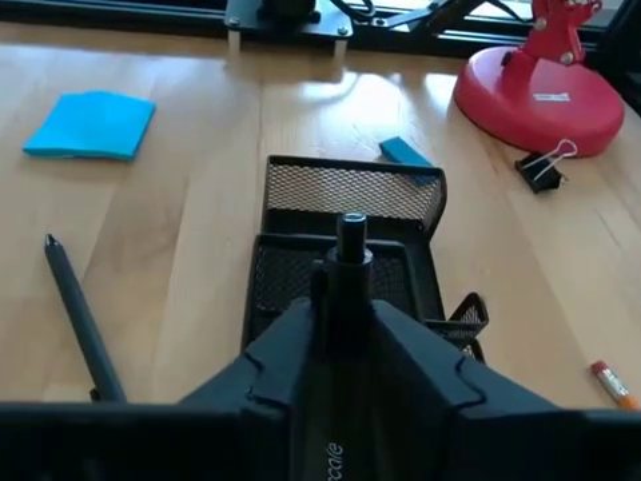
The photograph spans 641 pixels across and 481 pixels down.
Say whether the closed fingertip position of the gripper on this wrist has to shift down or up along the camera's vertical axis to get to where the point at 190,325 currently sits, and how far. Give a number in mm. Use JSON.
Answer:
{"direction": "down", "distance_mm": 25}

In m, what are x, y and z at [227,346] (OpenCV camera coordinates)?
(-0.048, 0.055, 0.222)

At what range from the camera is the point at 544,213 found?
0.324m

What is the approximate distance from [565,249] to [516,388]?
27.5 centimetres

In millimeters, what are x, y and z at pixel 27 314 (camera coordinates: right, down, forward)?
(-154, 39, 217)

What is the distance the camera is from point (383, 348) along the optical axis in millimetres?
87

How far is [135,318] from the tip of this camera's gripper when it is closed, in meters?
0.157

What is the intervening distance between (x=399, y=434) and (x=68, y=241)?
0.242 meters

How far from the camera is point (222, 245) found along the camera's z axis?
265 mm

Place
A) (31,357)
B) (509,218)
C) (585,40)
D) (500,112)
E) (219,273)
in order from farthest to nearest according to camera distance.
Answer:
(585,40) → (500,112) → (509,218) → (219,273) → (31,357)

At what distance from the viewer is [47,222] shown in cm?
25.9

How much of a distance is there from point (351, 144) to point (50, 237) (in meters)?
0.224

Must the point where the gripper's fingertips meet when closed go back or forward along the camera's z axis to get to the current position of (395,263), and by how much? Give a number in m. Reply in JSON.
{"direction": "forward", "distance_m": 0.150}

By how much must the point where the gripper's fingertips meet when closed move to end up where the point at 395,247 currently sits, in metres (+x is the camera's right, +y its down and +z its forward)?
(0.040, -0.016, 0.155)

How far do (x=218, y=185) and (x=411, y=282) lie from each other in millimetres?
147

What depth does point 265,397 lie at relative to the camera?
5.9cm

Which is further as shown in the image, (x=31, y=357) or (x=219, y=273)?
(x=219, y=273)

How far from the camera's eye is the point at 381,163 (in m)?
0.253

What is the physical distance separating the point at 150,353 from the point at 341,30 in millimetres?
349

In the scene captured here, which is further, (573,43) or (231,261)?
(573,43)

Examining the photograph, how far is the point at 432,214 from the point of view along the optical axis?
271 millimetres

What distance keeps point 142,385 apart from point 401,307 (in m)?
0.138

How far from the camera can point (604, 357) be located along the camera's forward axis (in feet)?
0.813

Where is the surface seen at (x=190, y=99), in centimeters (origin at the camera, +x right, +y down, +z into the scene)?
(-11.1, -11.9, 36.2)

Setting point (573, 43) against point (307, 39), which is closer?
point (573, 43)

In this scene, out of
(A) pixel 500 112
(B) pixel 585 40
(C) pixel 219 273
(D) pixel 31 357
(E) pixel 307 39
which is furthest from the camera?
(B) pixel 585 40

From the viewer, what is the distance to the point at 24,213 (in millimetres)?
261
